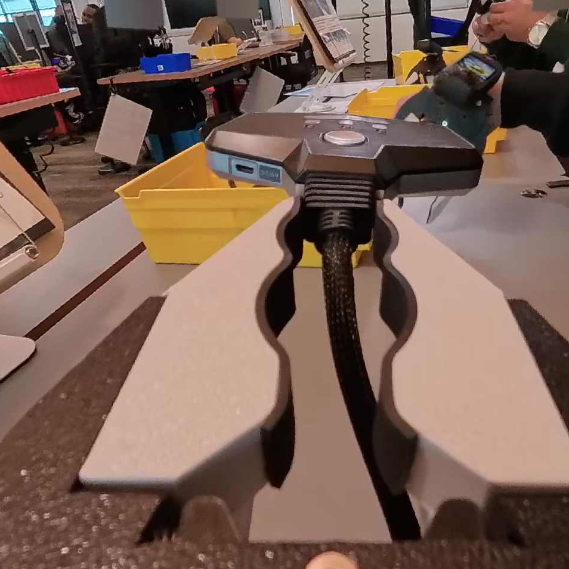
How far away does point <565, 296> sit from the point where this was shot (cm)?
Somewhere near 43.2 cm.

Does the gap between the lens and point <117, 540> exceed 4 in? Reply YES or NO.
NO

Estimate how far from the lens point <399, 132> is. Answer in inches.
About 6.8 in from the camera.

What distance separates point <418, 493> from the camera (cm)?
It's about 7.3 cm away.

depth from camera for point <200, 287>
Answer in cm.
Estimated at 10.1 cm.

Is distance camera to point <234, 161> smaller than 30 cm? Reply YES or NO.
YES

